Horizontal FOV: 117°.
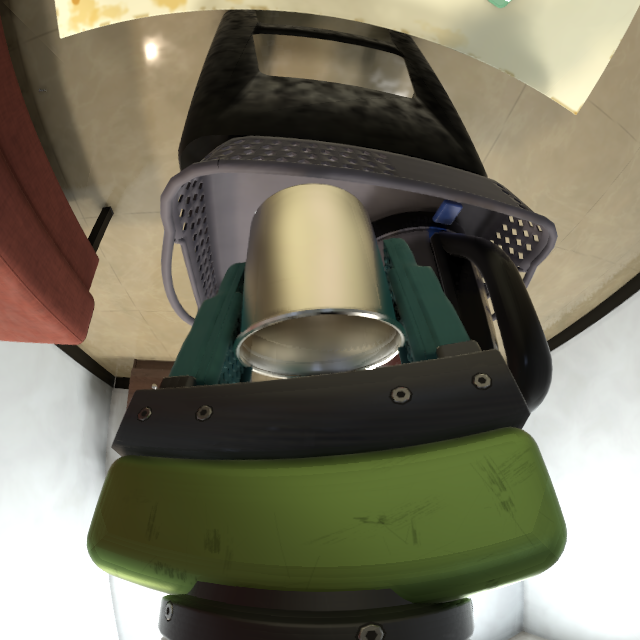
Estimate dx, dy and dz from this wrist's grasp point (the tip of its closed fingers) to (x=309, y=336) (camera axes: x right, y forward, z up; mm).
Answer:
(-5, 0, -30)

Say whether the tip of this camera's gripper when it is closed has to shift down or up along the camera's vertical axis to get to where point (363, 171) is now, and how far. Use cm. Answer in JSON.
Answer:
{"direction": "up", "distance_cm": 6.3}

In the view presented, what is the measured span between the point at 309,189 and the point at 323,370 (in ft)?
0.263

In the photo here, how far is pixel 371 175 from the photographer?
16.6 cm

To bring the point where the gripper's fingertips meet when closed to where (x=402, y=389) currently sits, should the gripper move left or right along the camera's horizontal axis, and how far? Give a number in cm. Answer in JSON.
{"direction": "right", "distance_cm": 1.7}

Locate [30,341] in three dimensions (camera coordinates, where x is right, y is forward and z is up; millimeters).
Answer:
(-736, 557, -55)

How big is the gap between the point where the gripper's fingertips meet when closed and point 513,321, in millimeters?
119

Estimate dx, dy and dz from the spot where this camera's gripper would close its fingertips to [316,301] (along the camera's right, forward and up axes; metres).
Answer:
(0.000, -0.059, -0.017)

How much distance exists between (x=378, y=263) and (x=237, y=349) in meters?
0.060

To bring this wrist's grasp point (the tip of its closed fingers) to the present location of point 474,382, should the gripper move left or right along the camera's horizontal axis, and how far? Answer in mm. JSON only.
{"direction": "right", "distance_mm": 33}

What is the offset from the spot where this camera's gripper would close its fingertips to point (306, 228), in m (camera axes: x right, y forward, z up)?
(-0.004, -0.045, 0.010)

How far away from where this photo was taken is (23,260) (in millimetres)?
372

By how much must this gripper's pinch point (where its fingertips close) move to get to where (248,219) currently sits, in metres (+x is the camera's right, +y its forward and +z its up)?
(-0.065, 0.122, 0.070)

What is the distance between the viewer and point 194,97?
229 millimetres

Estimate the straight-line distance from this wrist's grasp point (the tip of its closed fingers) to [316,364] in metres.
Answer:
0.043

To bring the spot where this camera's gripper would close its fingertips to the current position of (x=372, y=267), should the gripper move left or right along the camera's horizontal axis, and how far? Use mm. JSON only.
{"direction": "right", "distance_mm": 19}

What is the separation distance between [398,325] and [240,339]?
5.2 centimetres

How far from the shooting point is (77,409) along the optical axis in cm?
150.9

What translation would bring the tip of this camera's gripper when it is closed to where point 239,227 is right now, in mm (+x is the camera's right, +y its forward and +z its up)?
(-76, 130, 65)

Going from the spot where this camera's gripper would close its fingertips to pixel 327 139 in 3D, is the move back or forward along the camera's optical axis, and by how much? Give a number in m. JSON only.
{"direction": "forward", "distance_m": 0.062}
